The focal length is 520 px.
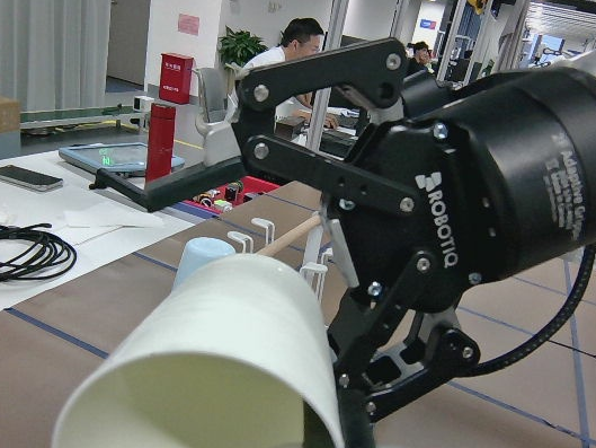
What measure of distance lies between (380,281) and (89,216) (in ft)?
3.54

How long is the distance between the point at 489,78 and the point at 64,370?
0.56m

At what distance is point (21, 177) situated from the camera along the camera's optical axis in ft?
4.18

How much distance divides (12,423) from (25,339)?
14.1cm

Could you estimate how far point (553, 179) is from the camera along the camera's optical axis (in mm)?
187

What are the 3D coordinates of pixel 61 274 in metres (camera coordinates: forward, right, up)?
(0.921, -0.417, -0.090)

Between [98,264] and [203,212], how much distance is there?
1.047 ft

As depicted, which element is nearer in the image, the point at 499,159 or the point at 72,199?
the point at 499,159

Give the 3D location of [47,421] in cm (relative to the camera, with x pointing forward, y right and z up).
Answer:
(52.0, -25.0, -19.8)

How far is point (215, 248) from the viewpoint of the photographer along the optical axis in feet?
1.93

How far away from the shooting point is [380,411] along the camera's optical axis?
22.1 cm

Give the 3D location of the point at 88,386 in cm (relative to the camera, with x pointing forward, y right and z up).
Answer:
(13.9, -5.6, -4.4)

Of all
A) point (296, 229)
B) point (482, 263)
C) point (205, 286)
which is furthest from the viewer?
point (296, 229)

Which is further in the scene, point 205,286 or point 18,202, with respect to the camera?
point 18,202

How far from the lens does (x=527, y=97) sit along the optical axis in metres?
0.20

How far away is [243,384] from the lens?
0.660ft

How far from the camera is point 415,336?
0.23 metres

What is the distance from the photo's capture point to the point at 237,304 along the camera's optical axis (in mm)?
150

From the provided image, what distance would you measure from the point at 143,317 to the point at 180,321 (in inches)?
24.20

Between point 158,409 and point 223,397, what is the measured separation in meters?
0.03

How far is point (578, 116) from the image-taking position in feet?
0.63

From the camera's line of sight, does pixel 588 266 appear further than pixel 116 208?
No

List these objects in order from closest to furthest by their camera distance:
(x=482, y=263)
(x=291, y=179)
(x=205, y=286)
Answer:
1. (x=205, y=286)
2. (x=291, y=179)
3. (x=482, y=263)
